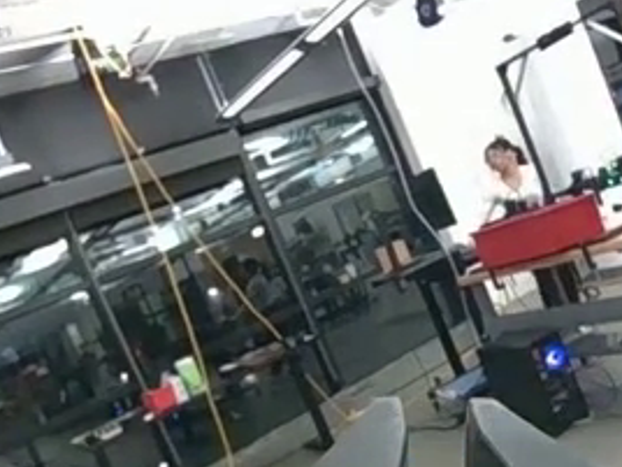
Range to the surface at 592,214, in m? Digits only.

3.41

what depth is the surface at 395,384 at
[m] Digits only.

5.29

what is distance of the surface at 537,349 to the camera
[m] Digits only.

3.57

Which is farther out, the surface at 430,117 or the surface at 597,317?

surface at 430,117

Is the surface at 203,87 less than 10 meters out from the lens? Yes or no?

Yes.

